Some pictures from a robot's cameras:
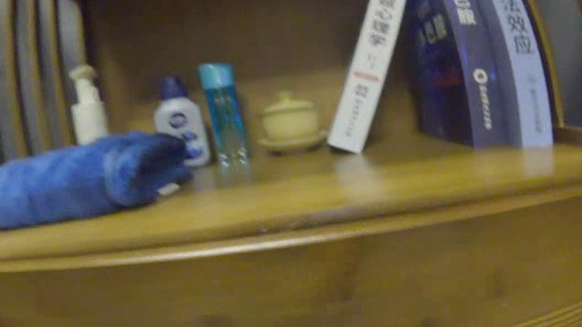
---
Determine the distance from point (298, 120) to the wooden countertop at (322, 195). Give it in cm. 22.6 centimetres
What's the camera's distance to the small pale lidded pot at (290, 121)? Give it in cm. 41.7 centimetres
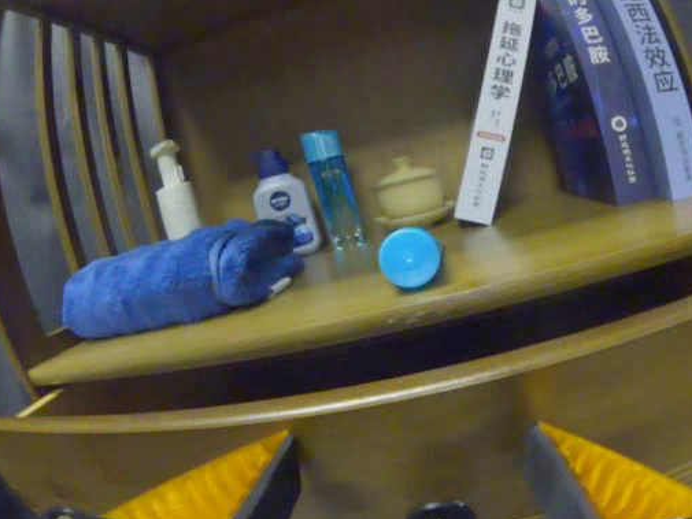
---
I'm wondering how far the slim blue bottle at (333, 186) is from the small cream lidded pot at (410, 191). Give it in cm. 8.5 centimetres
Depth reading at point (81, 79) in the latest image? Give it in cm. 37.4 centimetres
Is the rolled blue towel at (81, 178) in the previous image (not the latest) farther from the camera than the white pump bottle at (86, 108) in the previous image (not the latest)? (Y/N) N
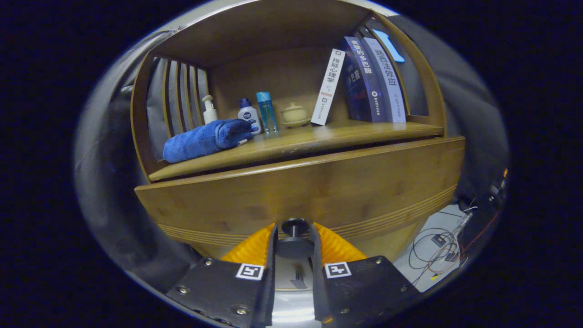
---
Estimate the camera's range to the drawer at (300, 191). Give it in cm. 12.9 centimetres
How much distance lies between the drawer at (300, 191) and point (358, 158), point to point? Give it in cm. 6.0 centimetres
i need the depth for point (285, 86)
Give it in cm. 42.9 centimetres
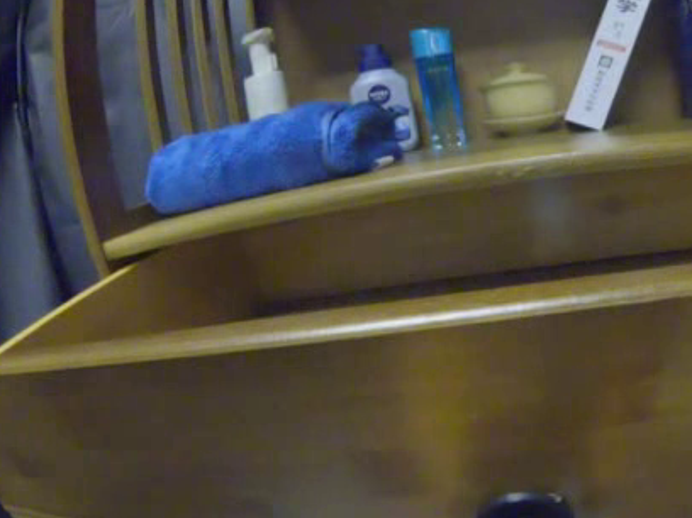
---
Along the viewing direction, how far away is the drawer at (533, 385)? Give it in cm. 11.9 centimetres
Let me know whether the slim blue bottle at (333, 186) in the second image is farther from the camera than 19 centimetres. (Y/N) Y
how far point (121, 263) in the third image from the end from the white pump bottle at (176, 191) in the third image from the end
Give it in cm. 20.0 centimetres
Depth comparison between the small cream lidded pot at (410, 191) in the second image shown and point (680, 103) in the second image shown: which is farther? the small cream lidded pot at (410, 191) in the second image shown
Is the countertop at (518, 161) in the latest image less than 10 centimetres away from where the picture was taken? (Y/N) N
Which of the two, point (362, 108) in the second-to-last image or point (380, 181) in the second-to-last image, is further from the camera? point (362, 108) in the second-to-last image
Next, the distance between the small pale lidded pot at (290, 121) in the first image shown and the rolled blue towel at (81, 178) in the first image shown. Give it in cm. 25.0 centimetres
